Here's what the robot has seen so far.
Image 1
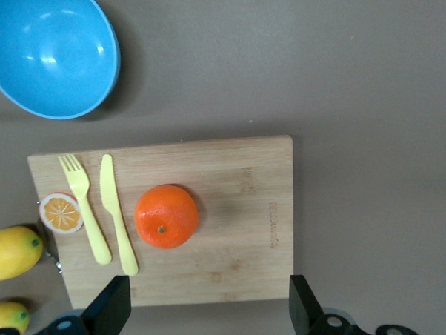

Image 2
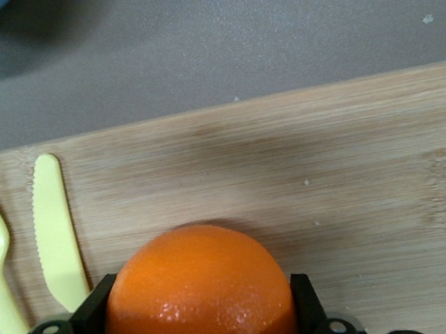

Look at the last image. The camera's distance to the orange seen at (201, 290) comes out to 0.117 meters.
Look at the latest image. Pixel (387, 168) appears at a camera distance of 0.146 meters.
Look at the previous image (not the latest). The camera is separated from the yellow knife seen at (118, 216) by 0.378 meters.
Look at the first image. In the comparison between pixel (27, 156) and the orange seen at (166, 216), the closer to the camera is the orange seen at (166, 216).
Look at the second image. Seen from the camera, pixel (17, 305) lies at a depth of 0.176 meters.
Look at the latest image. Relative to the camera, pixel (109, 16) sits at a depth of 0.157 meters.
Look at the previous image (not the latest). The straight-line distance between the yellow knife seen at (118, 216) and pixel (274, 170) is 0.211 meters.
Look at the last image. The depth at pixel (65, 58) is 0.163 meters.
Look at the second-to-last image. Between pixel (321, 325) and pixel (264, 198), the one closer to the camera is pixel (321, 325).
